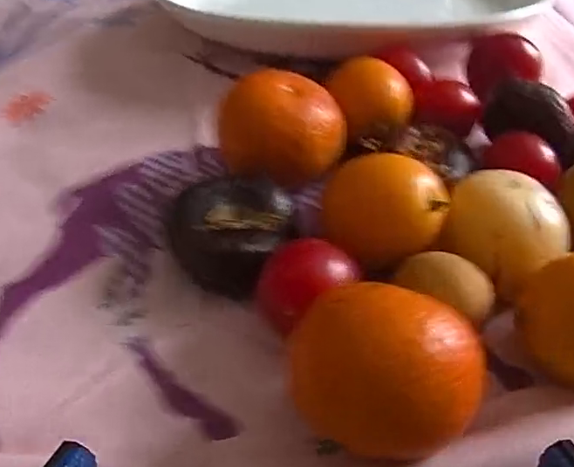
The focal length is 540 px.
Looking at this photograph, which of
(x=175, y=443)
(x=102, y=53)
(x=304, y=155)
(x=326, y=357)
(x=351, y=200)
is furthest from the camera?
(x=102, y=53)

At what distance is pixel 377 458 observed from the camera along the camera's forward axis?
126 millimetres

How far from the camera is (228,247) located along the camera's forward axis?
16.4cm

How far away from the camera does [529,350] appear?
0.431ft

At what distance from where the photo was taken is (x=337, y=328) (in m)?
0.114

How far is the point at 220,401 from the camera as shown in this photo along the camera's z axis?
14.4 centimetres

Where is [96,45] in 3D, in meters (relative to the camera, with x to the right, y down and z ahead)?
(-0.127, -0.127, 0.329)

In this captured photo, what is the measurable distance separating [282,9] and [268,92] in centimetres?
17.3

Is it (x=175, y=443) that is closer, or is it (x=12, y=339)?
(x=175, y=443)

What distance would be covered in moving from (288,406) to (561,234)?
0.097 m

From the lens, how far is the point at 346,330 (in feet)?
0.371

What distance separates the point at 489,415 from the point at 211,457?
0.075 metres

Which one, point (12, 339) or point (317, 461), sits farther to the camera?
point (12, 339)

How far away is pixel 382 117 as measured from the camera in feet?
0.674

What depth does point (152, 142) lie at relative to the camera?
9.40 inches

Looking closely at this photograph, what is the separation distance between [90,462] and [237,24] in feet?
0.682

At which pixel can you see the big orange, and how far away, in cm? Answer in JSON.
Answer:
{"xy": [387, 369], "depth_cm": 10.9}

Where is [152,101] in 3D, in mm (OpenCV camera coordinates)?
(-69, -68, 265)
